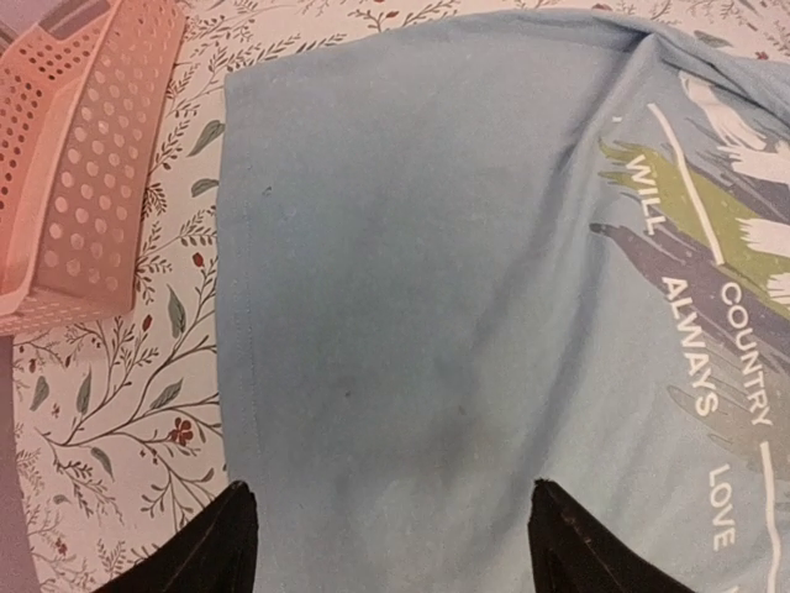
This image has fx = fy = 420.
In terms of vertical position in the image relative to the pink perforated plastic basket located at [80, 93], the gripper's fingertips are further down.
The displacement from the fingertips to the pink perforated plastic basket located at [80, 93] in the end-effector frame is 6.9 in to the left, 4.4 in up and 5.6 in forward.
